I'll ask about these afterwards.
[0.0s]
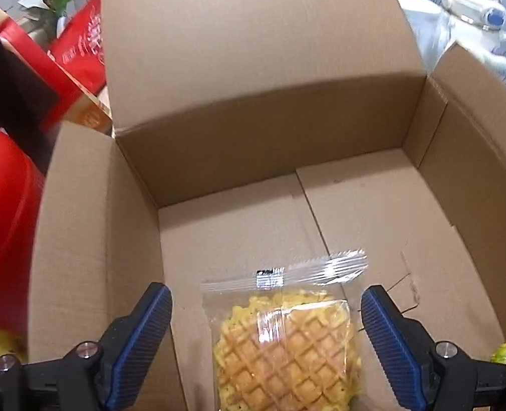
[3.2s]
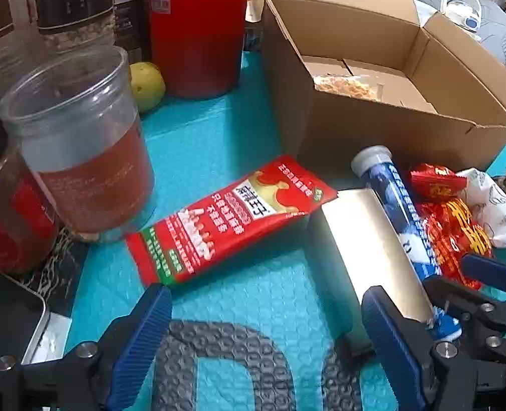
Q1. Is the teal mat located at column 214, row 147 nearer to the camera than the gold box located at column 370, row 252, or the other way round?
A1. gold box

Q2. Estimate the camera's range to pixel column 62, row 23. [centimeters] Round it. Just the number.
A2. 14

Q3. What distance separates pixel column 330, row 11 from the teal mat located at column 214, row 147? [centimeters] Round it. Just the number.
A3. 25

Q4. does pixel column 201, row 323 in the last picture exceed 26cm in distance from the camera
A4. no

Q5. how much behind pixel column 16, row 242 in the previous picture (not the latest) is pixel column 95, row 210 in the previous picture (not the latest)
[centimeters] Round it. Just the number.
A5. 3

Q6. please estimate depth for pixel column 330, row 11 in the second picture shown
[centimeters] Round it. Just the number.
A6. 33

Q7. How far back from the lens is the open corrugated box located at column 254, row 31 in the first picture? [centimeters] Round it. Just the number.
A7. 18

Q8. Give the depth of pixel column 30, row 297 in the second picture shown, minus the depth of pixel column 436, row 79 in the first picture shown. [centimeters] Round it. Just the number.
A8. -3

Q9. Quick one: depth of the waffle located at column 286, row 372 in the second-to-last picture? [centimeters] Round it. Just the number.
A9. 15

